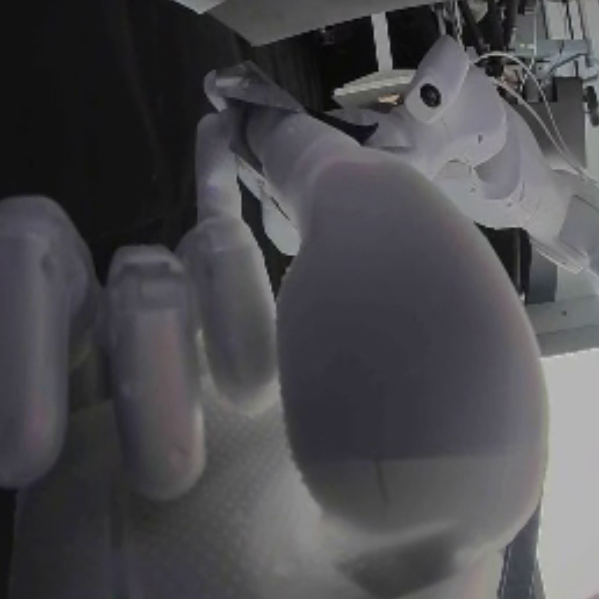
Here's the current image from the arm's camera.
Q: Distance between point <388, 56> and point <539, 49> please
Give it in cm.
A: Roughly 80.3 cm in a straight line.
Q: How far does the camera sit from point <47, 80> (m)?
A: Maybe 0.426 m.
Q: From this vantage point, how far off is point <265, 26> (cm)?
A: It's 55.3 cm away.
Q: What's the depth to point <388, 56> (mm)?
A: I'd say 1438 mm.
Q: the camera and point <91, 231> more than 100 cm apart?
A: no
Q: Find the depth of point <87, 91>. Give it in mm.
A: Approximately 524 mm.
